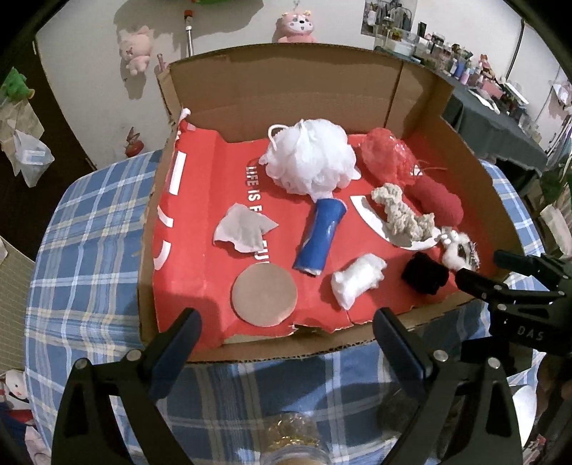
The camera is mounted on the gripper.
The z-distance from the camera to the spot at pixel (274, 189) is 23.4 centimeters.
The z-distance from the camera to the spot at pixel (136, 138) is 98.2 centimeters.
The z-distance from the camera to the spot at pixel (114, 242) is 20.6 centimeters.
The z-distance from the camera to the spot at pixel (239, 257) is 19.8 centimeters.
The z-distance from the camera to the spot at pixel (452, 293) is 18.0 centimeters.
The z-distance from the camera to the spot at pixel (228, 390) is 14.5 centimeters.
